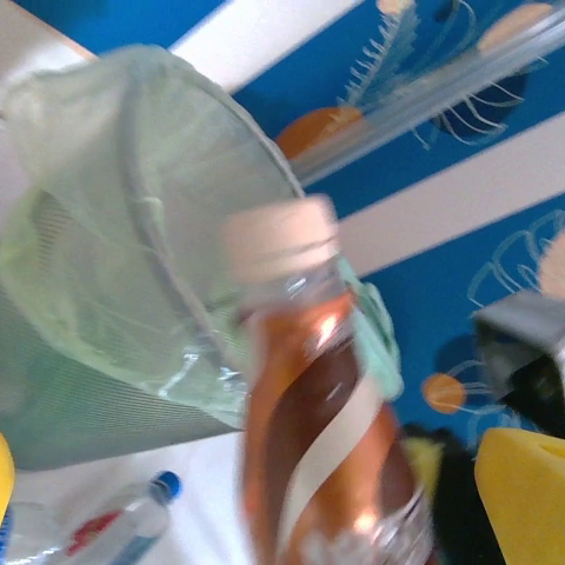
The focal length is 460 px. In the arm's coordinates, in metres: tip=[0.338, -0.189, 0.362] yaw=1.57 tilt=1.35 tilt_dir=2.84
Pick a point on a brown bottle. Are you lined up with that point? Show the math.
Brown bottle: pixel (332, 489)
Going straight down, the gripper lands: left of the image
Error right in the image ~ 0.042 m
Error up in the image ~ 0.005 m
Image right, in the arm's axes = (cos(yaw), sin(yaw)) = (cos(1.57), sin(1.57)) = (0.001, 1.000)
Image up, in the arm's axes = (-sin(yaw), cos(yaw)) = (-1.000, 0.001)
Move = error right * image right + error up * image up = 0.042 * (0.001, 1.000) + 0.005 * (-1.000, 0.001) = (-0.005, 0.042) m
Target = tip + move = (0.338, -0.189) + (-0.005, 0.042) = (0.333, -0.147) m
Distance to move = sqrt((-0.005)**2 + 0.042**2) = 0.042 m
Lined up (within 0.02 m)? 0.042 >= 0.02, so no
